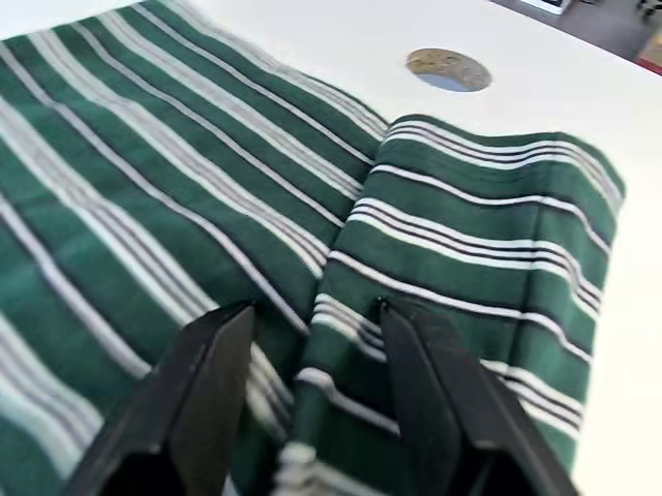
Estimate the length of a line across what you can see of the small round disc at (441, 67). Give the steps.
Actual size ~ 5.6 cm
Edges: (407, 56), (490, 84)
Size in pixels = sqrt((490 - 407)**2 + (84 - 56)**2) = 88 px
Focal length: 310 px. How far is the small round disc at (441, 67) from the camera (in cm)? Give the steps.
Depth = focal length * actual size / size in pixels = 310 * 5.6 / 88 = 19.7 cm
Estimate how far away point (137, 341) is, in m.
0.090
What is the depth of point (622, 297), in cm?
12.4
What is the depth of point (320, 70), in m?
0.181
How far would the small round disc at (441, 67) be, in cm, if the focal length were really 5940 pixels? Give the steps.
Depth = focal length * actual size / size in pixels = 5940 * 5.6 / 88 = 378.0 cm
